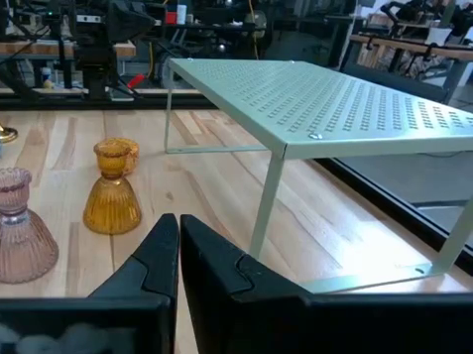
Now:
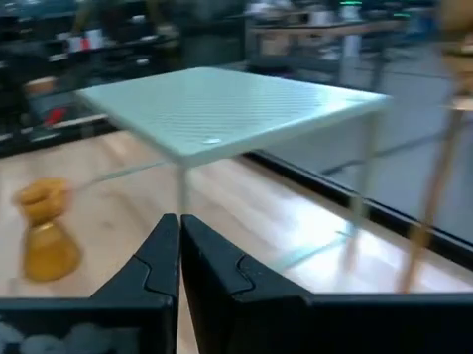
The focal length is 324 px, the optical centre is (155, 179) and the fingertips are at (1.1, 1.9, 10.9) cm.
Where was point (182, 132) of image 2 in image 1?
[281, 120]
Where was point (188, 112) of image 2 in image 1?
[287, 103]
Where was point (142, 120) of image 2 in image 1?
[237, 100]
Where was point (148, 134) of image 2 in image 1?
[245, 114]
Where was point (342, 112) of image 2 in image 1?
[461, 140]
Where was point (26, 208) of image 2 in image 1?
[102, 160]
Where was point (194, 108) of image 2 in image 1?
[293, 100]
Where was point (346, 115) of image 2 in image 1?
[464, 145]
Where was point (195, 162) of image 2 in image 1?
[291, 154]
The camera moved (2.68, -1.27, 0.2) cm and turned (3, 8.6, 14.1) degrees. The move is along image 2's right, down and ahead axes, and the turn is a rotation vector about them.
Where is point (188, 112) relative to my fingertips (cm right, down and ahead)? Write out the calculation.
Match in image 1: (287, 103)
Lens distortion: small
With the camera's turn undone = (287, 103) rotated by (-3, -8.6, -14.1) degrees = (214, 101)
Disparity in x = 214 - 188 = 26 px
Pixels from centre = 214 - 155 = 59 px
Depth = (focal length · move right - pixels from centre · move ahead) / disparity = (324 · 2.68 - 59 · 0.2) / 26 = (868.32 - 11.8) / 26 = 856.52 / 26 = 32.9 cm
Right of the camera = (x - centre x) · depth / focal length = (188 - 155) · 32.9 / 324 = 3.4 cm
Down from the camera = (y - centre y) · depth / focal length = (112 - 179) · 32.9 / 324 = -6.8 cm
Offset = (right, down, depth) - fingertips = (3.4, -6.8, 32.9) - (1.1, 1.9, 10.9) = (2.3, -8.7, 22.0) cm
Is that point where the fingertips would close? no
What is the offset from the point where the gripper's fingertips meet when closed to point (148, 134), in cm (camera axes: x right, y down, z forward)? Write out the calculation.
Match in image 1: (245, 114)
Lens distortion: small
With the camera's turn undone = (245, 114) rotated by (-3, -8.6, -14.1) degrees = (179, 119)
Disparity in x = 179 - 148 = 31 px
Pixels from centre = 179 - 155 = 24 px
Depth = (focal length · move right - pixels from centre · move ahead) / disparity = (324 · 2.68 - 24 · 0.2) / 31 = (868.32 - 4.8) / 31 = 863.52 / 31 = 27.9 cm
Right of the camera = (x - centre x) · depth / focal length = (148 - 155) · 27.9 / 324 = -0.6 cm
Down from the camera = (y - centre y) · depth / focal length = (134 - 179) · 27.9 / 324 = -3.9 cm
Offset = (right, down, depth) - fingertips = (-0.6, -3.9, 27.9) - (1.1, 1.9, 10.9) = (-1.7, -5.8, 17.0) cm
Is that point where the fingertips would close? no
